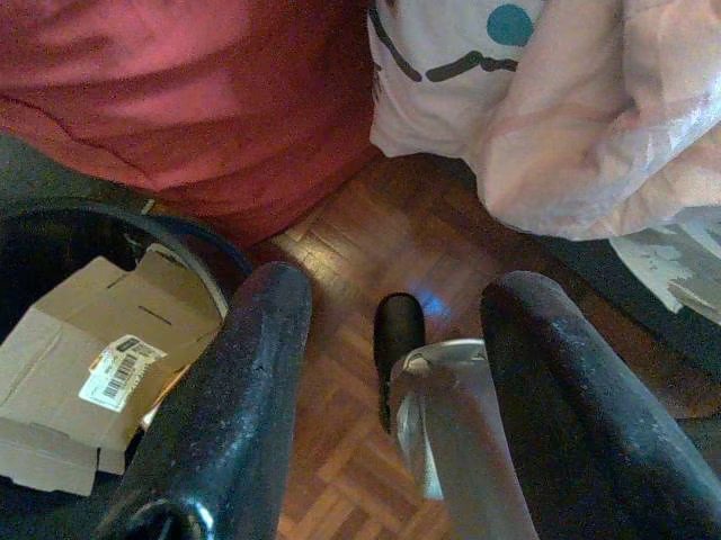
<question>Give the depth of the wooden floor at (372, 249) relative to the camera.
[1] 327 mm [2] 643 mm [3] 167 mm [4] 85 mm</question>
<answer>[2]</answer>
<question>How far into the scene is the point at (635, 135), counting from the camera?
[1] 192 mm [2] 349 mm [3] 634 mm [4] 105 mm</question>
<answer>[1]</answer>
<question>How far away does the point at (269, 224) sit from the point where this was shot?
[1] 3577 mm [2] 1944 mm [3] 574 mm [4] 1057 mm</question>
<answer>[3]</answer>
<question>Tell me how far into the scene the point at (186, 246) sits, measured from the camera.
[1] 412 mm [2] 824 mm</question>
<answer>[1]</answer>
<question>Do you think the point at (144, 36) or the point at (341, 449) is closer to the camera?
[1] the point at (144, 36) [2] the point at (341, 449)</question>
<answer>[1]</answer>
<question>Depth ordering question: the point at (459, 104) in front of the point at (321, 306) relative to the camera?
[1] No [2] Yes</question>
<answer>[2]</answer>
